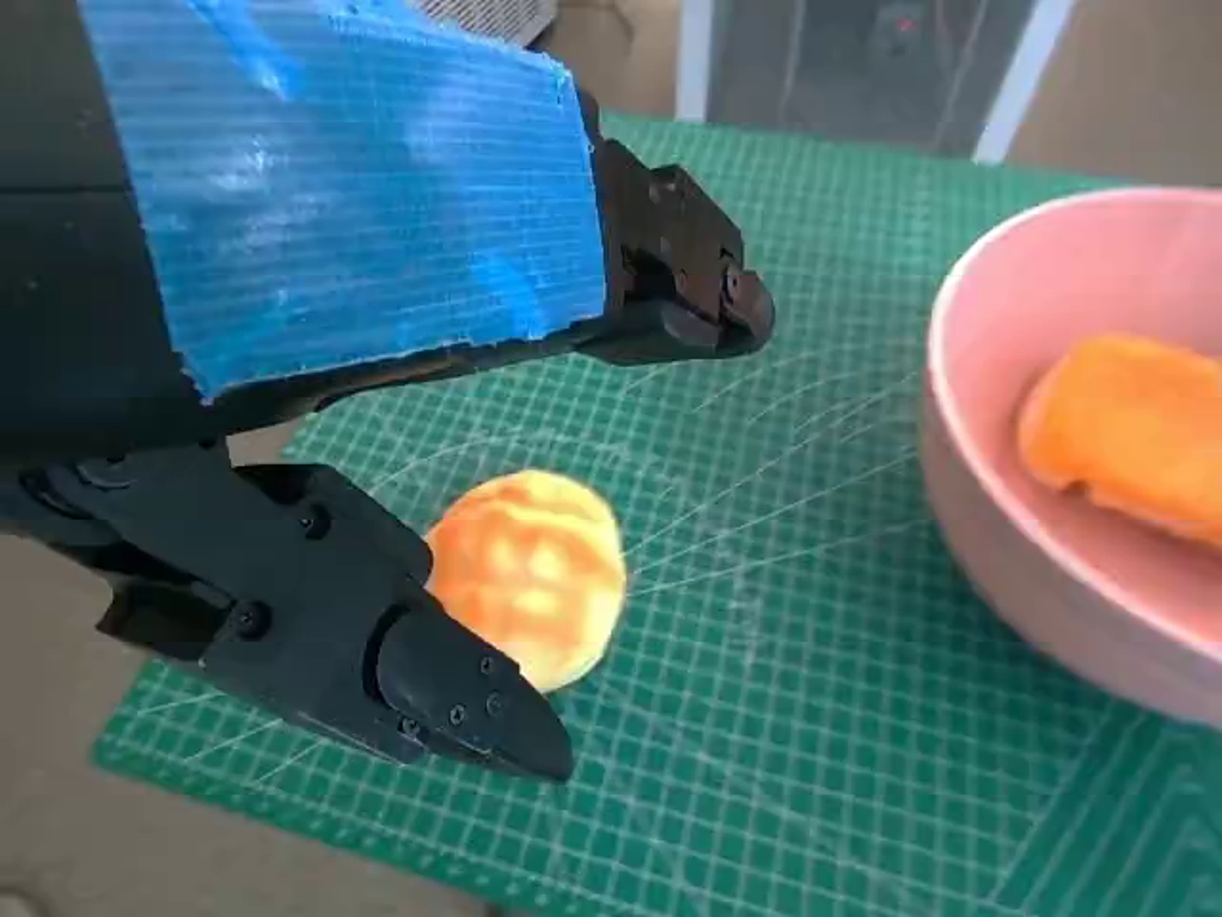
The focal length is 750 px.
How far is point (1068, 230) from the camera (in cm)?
27.0
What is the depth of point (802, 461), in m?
0.319
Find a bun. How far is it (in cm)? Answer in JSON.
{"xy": [526, 574], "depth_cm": 24.1}
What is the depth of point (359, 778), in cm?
24.9
